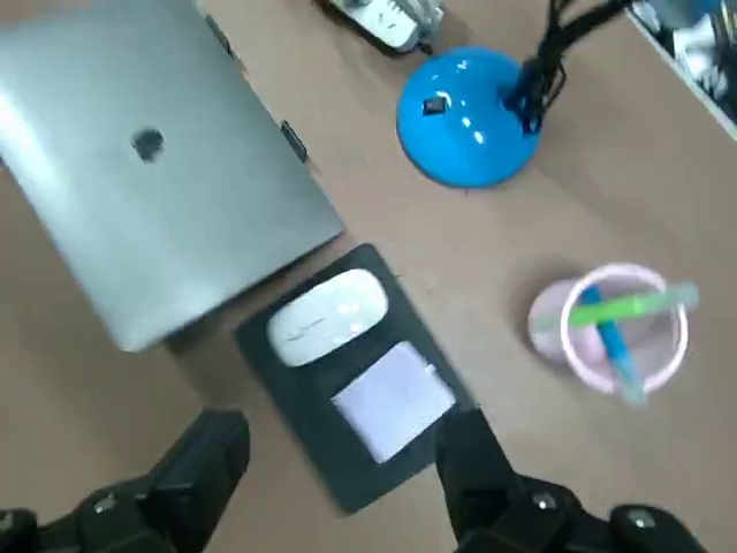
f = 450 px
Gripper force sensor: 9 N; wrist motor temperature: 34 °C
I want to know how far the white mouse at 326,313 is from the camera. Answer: 393 mm
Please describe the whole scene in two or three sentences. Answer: A silver laptop, a dark pad with a white mouse and a pale lavender square item, a pinkish cup of pens or markers, and a lamp with a round blue base are spread over a tan surface. Two black gripper fingers reach in from the bottom of the view. The picture is slightly blurry.
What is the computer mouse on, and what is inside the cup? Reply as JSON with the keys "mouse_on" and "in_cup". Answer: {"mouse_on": "dark mouse pad", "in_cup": ["green pen or marker", "blue pen or marker"]}
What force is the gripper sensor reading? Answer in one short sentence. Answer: The gripper force sensor reads 9 N.
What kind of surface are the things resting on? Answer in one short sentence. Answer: They are resting on a plain brownish-tan surface.
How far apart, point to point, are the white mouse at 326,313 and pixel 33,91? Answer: 304 mm
